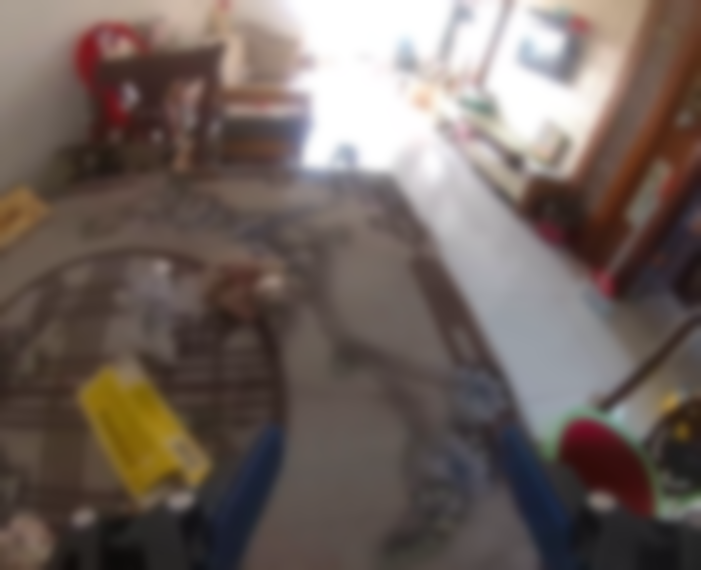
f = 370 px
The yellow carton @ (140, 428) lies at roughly 21.7 cm from the camera.
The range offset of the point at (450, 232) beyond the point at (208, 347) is 172.0 cm.
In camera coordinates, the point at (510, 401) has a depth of 33.9 cm.
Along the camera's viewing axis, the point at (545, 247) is 220.5 cm out.
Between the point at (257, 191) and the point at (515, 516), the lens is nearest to the point at (515, 516).
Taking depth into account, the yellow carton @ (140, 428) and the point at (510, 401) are 34.4 cm apart.
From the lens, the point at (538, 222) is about 245.3 cm away.
